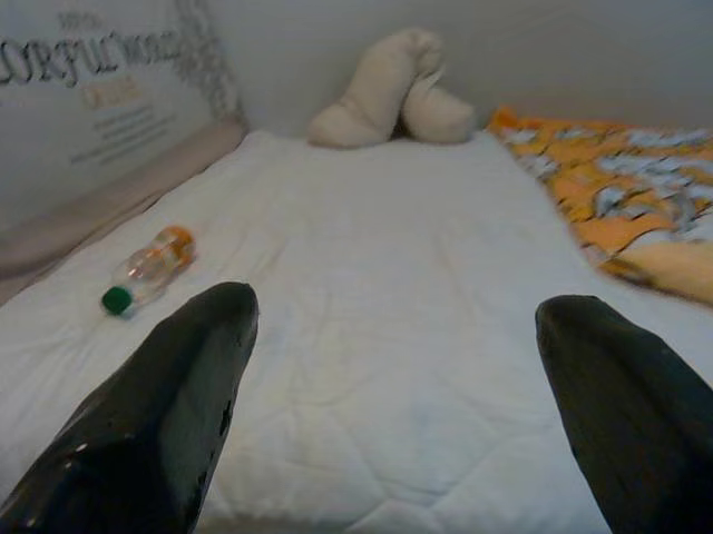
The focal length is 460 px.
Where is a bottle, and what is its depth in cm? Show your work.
Location: (145, 275)
Opposite edges: (133, 253), (163, 289)
Apparent size = sqrt((163 - 133)^2 + (289 - 253)^2) = 47 px
Physical size: about 6.0 cm
Distance = focal length * physical size / apparent size = 460 * 6.0 / 47 = 58.7 cm
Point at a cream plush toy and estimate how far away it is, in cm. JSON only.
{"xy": [358, 114], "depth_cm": 122.6}
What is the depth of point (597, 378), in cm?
7.7
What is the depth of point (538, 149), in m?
1.086
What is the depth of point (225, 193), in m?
0.927
